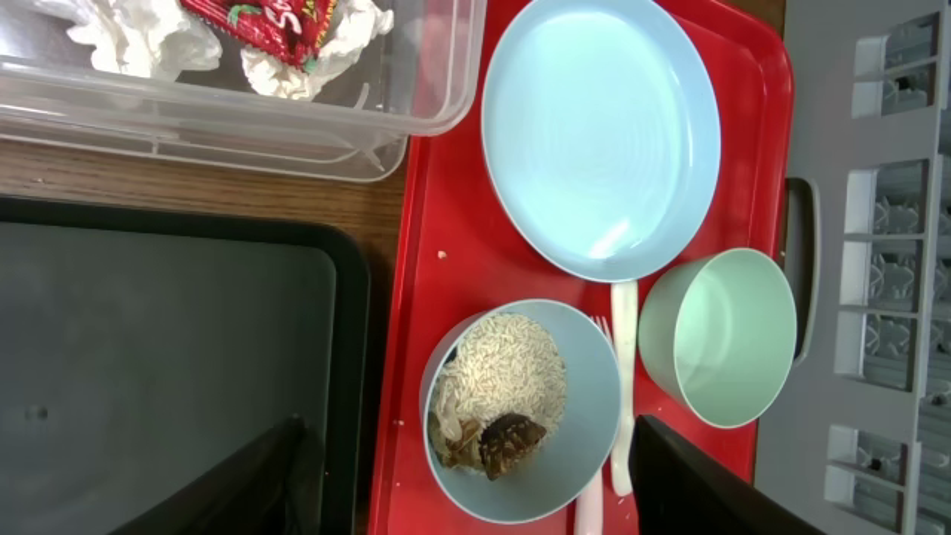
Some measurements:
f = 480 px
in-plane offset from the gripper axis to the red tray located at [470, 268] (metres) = left 0.004, down 0.053
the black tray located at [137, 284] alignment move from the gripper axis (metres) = left 0.154, down 0.030
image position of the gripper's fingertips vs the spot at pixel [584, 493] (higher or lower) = higher
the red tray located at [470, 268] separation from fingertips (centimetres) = 19.4
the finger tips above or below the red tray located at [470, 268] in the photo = below
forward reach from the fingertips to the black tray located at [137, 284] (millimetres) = 121
